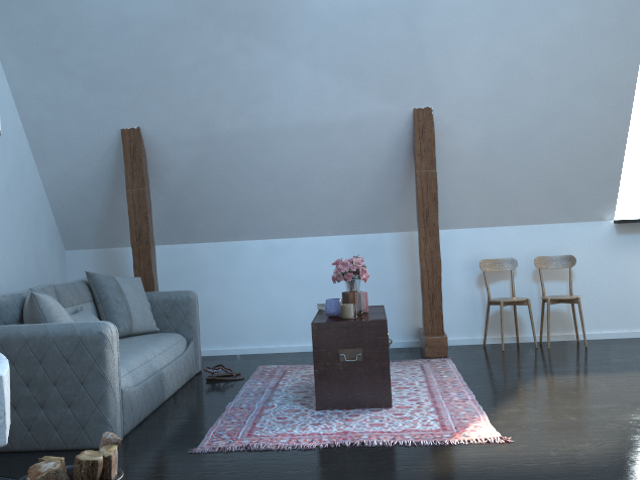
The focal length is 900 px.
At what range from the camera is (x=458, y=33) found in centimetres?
624

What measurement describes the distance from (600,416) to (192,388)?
8.66 ft

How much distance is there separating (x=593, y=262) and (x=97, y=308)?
13.0 ft

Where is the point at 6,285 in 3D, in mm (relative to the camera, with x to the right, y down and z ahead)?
(-2239, 329, 6318)

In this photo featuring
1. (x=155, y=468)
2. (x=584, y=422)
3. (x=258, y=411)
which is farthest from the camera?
(x=258, y=411)

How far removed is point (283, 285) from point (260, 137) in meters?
1.36

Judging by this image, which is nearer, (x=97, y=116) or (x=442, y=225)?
(x=97, y=116)

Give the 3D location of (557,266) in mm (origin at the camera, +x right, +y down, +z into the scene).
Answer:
(1895, 210, 7270)

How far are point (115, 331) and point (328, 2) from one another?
2.84m

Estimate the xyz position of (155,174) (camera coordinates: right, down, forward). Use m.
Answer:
(-1.31, -0.52, 7.06)

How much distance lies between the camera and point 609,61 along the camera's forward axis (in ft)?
20.9

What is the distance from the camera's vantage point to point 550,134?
268 inches

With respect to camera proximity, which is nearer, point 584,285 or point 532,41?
point 532,41

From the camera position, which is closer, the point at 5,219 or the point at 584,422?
the point at 584,422

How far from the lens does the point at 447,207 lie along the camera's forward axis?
7.27m

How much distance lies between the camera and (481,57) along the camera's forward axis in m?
6.36

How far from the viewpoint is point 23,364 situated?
435 centimetres

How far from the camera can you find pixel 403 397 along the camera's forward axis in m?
5.31

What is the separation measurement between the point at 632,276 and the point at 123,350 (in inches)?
165

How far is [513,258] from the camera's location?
24.0 ft

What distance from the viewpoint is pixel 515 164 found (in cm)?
699

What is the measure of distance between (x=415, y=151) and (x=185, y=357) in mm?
2266

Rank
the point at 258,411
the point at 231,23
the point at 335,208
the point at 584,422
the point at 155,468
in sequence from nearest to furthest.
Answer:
the point at 155,468 → the point at 584,422 → the point at 258,411 → the point at 231,23 → the point at 335,208
